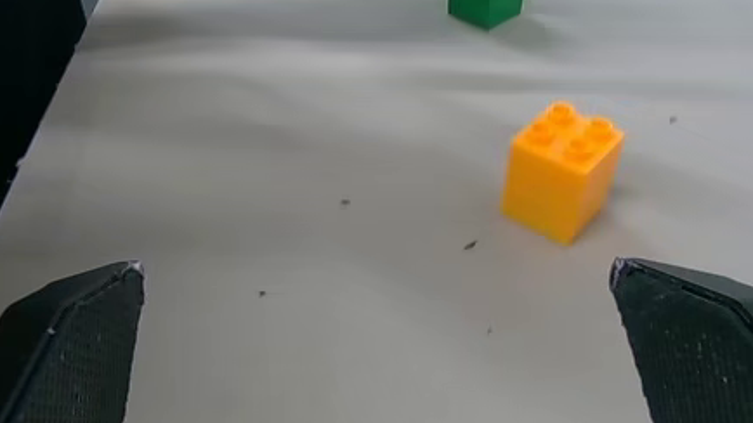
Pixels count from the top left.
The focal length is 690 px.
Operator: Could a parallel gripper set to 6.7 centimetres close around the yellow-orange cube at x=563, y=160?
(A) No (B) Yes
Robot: (B) Yes
